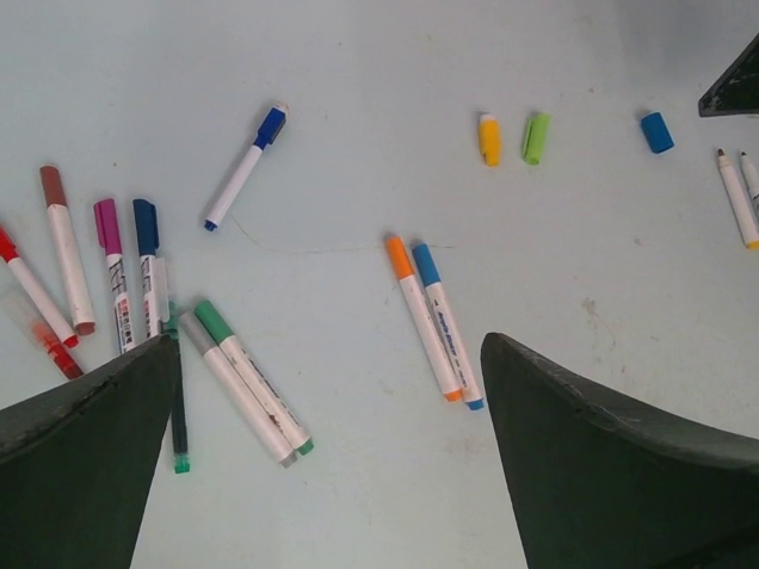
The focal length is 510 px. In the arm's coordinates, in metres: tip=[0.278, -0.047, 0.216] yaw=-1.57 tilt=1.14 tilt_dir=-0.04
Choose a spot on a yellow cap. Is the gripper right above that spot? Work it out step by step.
Yellow cap: at (491, 142)
Going straight down, the gripper lands at: (303, 386)
Error right in the image ≈ 0.142 m
Error up in the image ≈ 0.185 m
Image right, in the arm's axes = (cos(yaw), sin(yaw)) = (cos(-1.57), sin(-1.57)) = (0.001, -1.000)
Image up, in the arm's axes = (-sin(yaw), cos(yaw)) = (1.000, 0.001)
Move = error right · image right + error up · image up = 0.142 · (0.001, -1.000) + 0.185 · (1.000, 0.001) = (0.185, -0.142) m
Goal = tip + move = (0.278, -0.047) + (0.185, -0.142) = (0.463, -0.189) m
Length of the move = √(0.185² + (-0.142)²) = 0.233 m
Lined up (within 0.02 m)? 0.233 ≥ 0.02, so no
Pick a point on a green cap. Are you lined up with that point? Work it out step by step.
Green cap: at (213, 321)
Going straight down, the gripper lands at: (303, 386)
Error right in the image ≈ -0.061 m
Error up in the image ≈ 0.041 m
Image right, in the arm's axes = (cos(yaw), sin(yaw)) = (cos(-1.57), sin(-1.57)) = (0.001, -1.000)
Image up, in the arm's axes = (-sin(yaw), cos(yaw)) = (1.000, 0.001)
Move = error right · image right + error up · image up = -0.061 · (0.001, -1.000) + 0.041 · (1.000, 0.001) = (0.041, 0.061) m
Goal = tip + move = (0.278, -0.047) + (0.041, 0.061) = (0.319, 0.014) m
Length of the move = √(0.041² + 0.061²) = 0.073 m
Lined up (within 0.02 m)? 0.073 ≥ 0.02, so no
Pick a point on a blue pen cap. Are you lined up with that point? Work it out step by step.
Blue pen cap: at (146, 217)
Going straight down, the gripper lands at: (303, 386)
Error right in the image ≈ -0.110 m
Error up in the image ≈ 0.112 m
Image right, in the arm's axes = (cos(yaw), sin(yaw)) = (cos(-1.57), sin(-1.57)) = (0.001, -1.000)
Image up, in the arm's axes = (-sin(yaw), cos(yaw)) = (1.000, 0.001)
Move = error right · image right + error up · image up = -0.110 · (0.001, -1.000) + 0.112 · (1.000, 0.001) = (0.112, 0.110) m
Goal = tip + move = (0.278, -0.047) + (0.112, 0.110) = (0.390, 0.063) m
Length of the move = √(0.112² + 0.110²) = 0.157 m
Lined up (within 0.02 m)? 0.157 ≥ 0.02, so no
